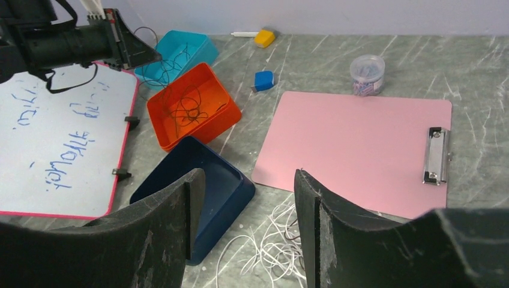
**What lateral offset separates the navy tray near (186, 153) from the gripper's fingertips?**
About 0.151 m to the left, I think.

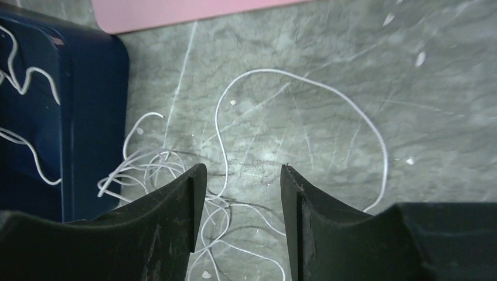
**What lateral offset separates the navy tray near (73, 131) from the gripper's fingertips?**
About 0.129 m to the left, I think.

